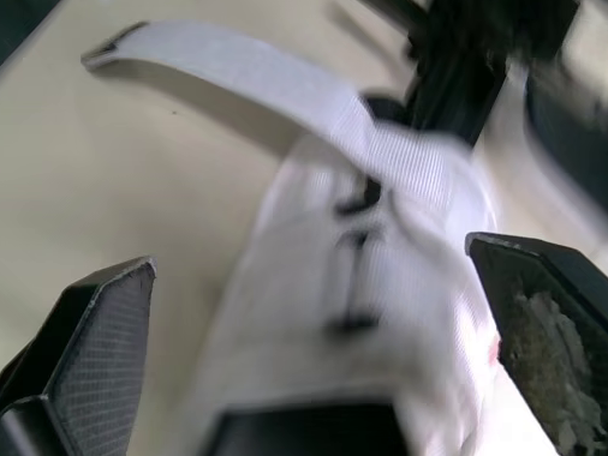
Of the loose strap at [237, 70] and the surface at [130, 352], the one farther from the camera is the loose strap at [237, 70].
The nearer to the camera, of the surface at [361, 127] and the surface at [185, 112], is the surface at [361, 127].
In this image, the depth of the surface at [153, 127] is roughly 16.5 cm.
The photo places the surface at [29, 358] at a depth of 6.3 cm.
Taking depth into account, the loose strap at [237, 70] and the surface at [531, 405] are 13.0 cm apart.
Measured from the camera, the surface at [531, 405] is 8.5 cm away.
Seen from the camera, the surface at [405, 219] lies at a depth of 13.3 cm.
